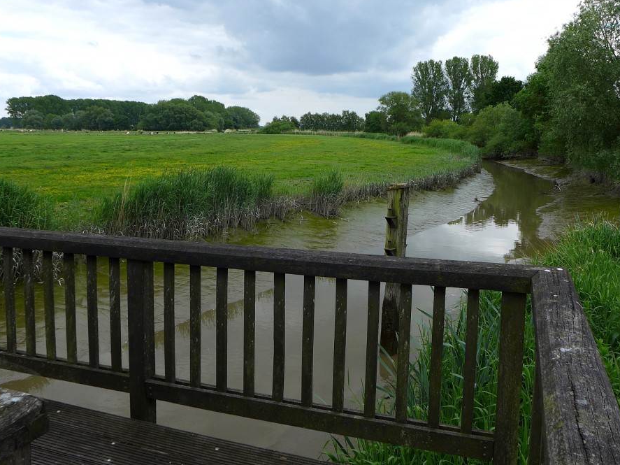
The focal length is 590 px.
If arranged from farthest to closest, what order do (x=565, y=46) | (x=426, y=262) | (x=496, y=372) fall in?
(x=565, y=46), (x=496, y=372), (x=426, y=262)

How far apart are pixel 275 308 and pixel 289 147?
53.3 m

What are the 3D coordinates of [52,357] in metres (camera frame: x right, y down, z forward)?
(-1.49, 0.72, 3.45)

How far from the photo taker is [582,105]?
22970 mm

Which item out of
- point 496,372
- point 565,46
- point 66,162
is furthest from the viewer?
point 66,162

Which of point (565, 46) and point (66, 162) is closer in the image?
point (565, 46)

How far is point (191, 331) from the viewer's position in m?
3.15

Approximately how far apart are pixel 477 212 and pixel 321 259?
20303mm

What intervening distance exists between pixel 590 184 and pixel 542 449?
3135 cm

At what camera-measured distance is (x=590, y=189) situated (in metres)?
28.1

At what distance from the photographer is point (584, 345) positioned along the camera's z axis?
1.72 meters

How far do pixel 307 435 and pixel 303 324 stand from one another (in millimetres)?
2882

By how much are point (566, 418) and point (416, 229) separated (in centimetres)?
1674

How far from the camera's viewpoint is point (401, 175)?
27.1 meters

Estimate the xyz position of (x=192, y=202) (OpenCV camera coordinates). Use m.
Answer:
(-2.54, -0.65, 12.88)

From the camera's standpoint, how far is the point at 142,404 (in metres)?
3.21

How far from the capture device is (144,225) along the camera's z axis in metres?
11.8

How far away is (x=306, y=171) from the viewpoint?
97.1 ft

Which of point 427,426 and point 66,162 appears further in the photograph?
point 66,162

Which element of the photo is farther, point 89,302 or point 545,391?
point 89,302

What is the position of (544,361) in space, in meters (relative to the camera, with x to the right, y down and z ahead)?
(0.65, 0.36, 1.62)

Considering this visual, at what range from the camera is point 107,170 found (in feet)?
88.6

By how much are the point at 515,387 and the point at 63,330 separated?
6.76 meters
